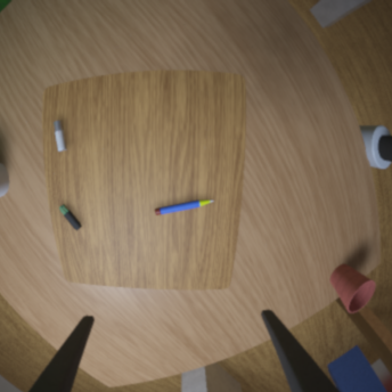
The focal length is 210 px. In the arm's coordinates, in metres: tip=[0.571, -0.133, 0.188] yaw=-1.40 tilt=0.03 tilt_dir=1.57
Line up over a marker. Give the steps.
Marker: pixel (180, 206)
Going straight down, the gripper lands at: (178, 206)
Error right in the image ~ 0.003 m
Error up in the image ~ -0.001 m
Image right, in the arm's axes = (cos(yaw), sin(yaw)) = (cos(-1.40), sin(-1.40)) = (0.170, -0.985)
Image up, in the arm's axes = (-sin(yaw), cos(yaw)) = (0.985, 0.170)
Move = error right * image right + error up * image up = 0.003 * (0.170, -0.985) + (-0.001) * (0.985, 0.170) = (0.000, -0.003) m
New position = tip + move = (0.571, -0.133) + (0.000, -0.003) = (0.571, -0.136) m
Length of the move = sqrt(0.000**2 + (-0.003)**2) = 0.003 m
Lined up already (within 0.02 m)? 0.003 < 0.02, so yes
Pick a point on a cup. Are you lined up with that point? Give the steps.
Cup: pixel (350, 285)
Going straight down, the gripper lands at: (178, 206)
Error right in the image ~ 0.343 m
Error up in the image ~ -0.147 m
Image right, in the arm's axes = (cos(yaw), sin(yaw)) = (cos(-1.40), sin(-1.40)) = (0.170, -0.985)
Image up, in the arm's axes = (-sin(yaw), cos(yaw)) = (0.985, 0.170)
Move = error right * image right + error up * image up = 0.343 * (0.170, -0.985) + (-0.147) * (0.985, 0.170) = (-0.086, -0.363) m
New position = tip + move = (0.571, -0.133) + (-0.086, -0.363) = (0.485, -0.496) m
Length of the move = sqrt((-0.086)**2 + (-0.363)**2) = 0.373 m
Lined up (within 0.02 m)? 0.373 >= 0.02, so no
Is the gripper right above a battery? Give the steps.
Battery: pixel (59, 136)
Going straight down, the gripper lands at: (178, 206)
Error right in the image ~ -0.182 m
Error up in the image ~ 0.123 m
Image right, in the arm's axes = (cos(yaw), sin(yaw)) = (cos(-1.40), sin(-1.40)) = (0.170, -0.985)
Image up, in the arm's axes = (-sin(yaw), cos(yaw)) = (0.985, 0.170)
Move = error right * image right + error up * image up = -0.182 * (0.170, -0.985) + 0.123 * (0.985, 0.170) = (0.090, 0.200) m
New position = tip + move = (0.571, -0.133) + (0.090, 0.200) = (0.661, 0.067) m
Length of the move = sqrt(0.090**2 + 0.200**2) = 0.219 m
Lined up (within 0.02 m)? 0.219 >= 0.02, so no
